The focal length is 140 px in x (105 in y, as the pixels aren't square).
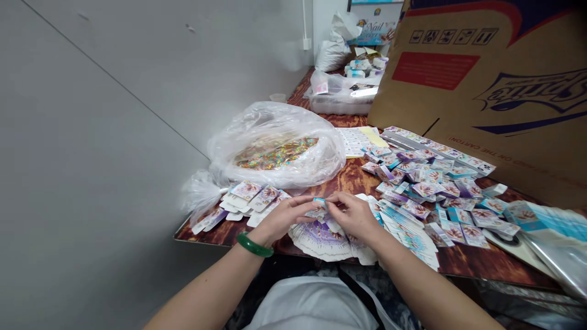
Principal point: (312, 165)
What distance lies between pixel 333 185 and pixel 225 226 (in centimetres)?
32.9

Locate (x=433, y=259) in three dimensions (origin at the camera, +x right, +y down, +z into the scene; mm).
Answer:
(252, 261, 302)

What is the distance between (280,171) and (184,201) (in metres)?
0.266

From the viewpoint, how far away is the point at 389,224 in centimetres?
32.6

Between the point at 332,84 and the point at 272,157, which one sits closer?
the point at 272,157

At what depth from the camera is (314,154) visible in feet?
1.435

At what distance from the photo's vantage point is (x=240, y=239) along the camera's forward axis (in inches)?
9.15

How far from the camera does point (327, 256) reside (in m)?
0.296

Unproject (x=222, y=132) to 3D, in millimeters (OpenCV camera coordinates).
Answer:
(-255, -123, 409)

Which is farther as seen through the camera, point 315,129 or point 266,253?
point 315,129

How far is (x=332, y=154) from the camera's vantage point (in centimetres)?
46.1

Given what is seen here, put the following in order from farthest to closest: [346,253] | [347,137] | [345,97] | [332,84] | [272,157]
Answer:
1. [332,84]
2. [345,97]
3. [347,137]
4. [272,157]
5. [346,253]

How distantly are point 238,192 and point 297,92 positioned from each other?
3.906ft

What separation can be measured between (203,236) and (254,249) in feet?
0.758

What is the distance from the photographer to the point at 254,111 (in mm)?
425

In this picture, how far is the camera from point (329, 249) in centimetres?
30.0

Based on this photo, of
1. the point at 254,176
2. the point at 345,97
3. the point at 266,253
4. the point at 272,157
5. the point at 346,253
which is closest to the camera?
the point at 266,253

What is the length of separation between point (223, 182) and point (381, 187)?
1.530 feet

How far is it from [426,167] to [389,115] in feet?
1.204

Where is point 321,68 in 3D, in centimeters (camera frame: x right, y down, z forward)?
(8.9, -135.8, 153.2)

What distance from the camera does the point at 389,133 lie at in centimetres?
59.8

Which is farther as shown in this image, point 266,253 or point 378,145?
point 378,145

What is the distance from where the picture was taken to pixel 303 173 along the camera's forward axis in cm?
43.5
